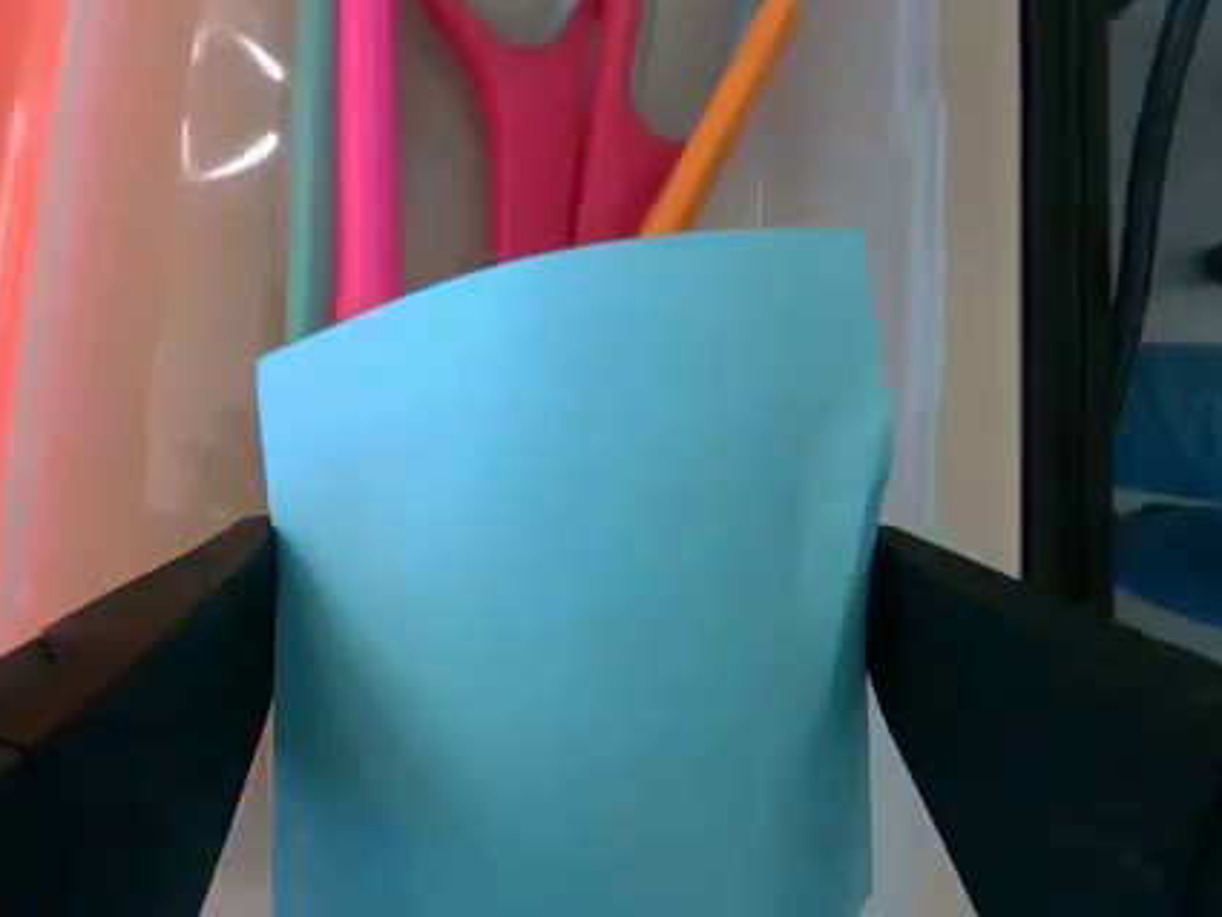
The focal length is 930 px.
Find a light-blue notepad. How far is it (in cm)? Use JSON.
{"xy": [567, 573], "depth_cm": 8.3}
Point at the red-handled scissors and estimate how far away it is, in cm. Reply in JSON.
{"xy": [567, 27], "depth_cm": 16.6}
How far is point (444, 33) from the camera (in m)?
0.17
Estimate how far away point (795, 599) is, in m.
0.09
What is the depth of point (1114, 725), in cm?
6.8
